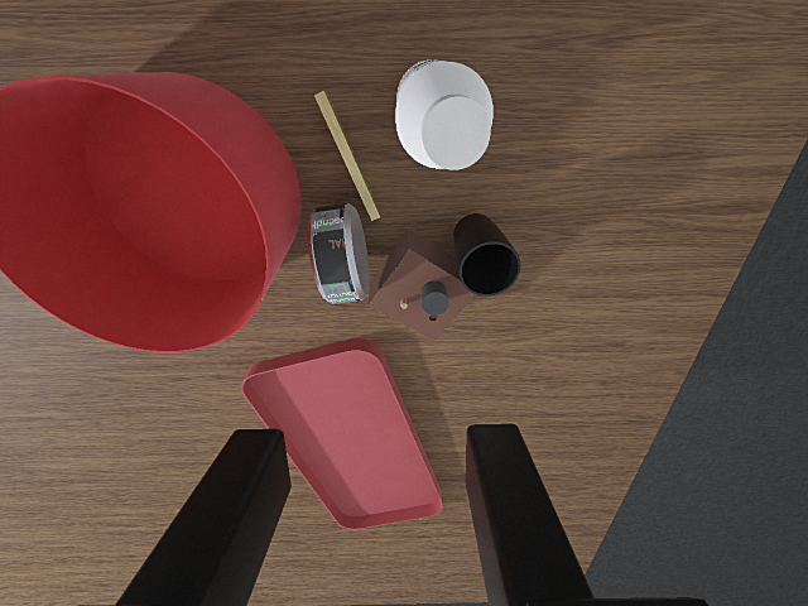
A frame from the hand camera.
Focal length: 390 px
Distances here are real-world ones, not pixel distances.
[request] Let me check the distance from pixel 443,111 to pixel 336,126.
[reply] ~18cm
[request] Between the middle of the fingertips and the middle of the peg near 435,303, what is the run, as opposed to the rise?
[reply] ~10cm
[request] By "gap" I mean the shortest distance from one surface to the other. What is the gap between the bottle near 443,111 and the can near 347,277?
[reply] ~7cm
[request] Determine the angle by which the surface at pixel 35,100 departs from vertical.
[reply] ~1°
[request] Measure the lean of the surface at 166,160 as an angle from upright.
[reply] ~90°
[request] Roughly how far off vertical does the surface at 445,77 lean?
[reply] ~22°
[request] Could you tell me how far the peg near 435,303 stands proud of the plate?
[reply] ~2cm
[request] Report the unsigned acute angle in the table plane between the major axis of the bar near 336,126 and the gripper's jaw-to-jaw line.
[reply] ~70°
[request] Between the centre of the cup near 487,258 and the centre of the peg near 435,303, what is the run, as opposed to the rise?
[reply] ~6cm
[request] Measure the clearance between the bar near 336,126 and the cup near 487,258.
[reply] ~7cm
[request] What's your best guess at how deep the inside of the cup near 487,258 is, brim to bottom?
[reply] ~7cm
